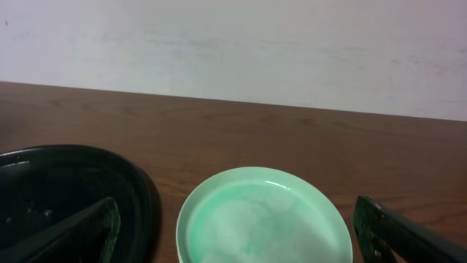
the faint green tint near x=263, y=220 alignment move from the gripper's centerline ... 3.9 centimetres right, 15.3 centimetres down.
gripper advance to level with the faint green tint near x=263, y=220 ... 15.1 centimetres.
